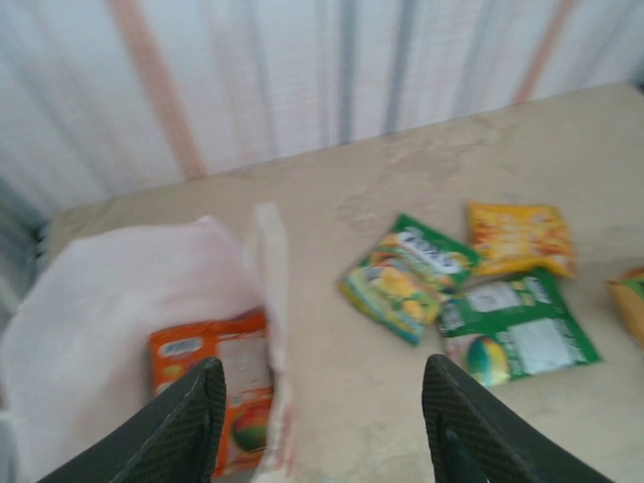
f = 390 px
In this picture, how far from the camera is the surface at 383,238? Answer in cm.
59.7 centimeters
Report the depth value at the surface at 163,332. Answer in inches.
17.8 inches
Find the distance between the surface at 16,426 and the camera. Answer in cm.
23.8 centimeters
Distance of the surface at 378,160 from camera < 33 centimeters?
no
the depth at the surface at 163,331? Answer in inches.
17.8 inches
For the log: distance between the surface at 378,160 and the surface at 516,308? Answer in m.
0.325 meters
